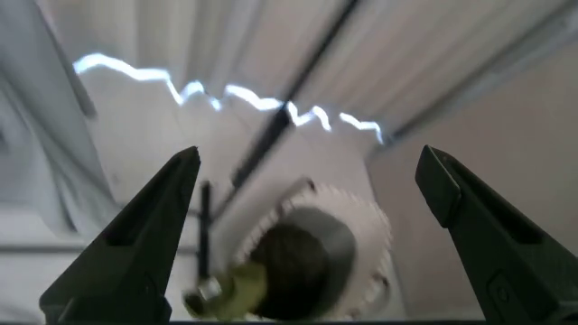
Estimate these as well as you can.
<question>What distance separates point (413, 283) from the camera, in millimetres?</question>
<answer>1228 mm</answer>
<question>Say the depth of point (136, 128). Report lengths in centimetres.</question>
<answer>112.3 cm</answer>
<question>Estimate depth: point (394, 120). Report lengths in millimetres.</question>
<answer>1631 mm</answer>
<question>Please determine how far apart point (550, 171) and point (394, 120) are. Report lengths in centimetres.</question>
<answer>81.5 cm</answer>
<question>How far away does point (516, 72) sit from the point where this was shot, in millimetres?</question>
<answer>1028 mm</answer>
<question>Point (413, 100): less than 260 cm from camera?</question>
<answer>yes</answer>
